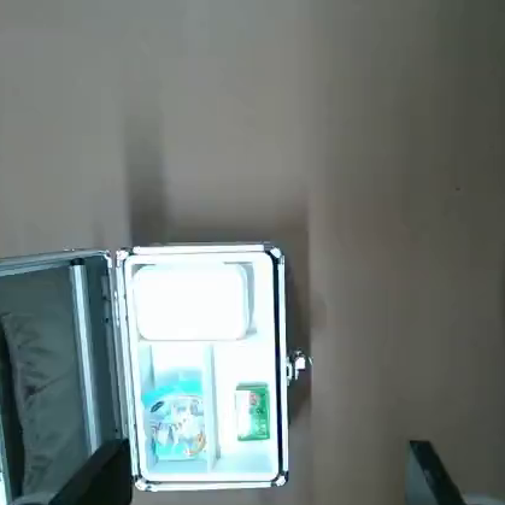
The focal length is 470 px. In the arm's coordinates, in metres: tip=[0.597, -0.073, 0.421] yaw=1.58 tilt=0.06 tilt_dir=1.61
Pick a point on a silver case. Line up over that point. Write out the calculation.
Silver case: at (204, 369)
Spot straight below the gripper: (274, 308)
Error right in the image ≈ -0.076 m
Error up in the image ≈ -0.068 m
Image right, in the arm's axes = (cos(yaw), sin(yaw)) = (cos(1.58), sin(1.58)) = (-0.009, 1.000)
Image up, in the arm's axes = (-sin(yaw), cos(yaw)) = (-1.000, -0.009)
Move = error right · image right + error up · image up = -0.076 · (-0.009, 1.000) + (-0.068) · (-1.000, -0.009) = (0.069, -0.075) m
Target = tip + move = (0.597, -0.073) + (0.069, -0.075) = (0.666, -0.148) m
Length of the move = √(0.069² + (-0.075)²) = 0.102 m
Lined up before the move (within 0.02 m)? 0.102 ≥ 0.02, so no
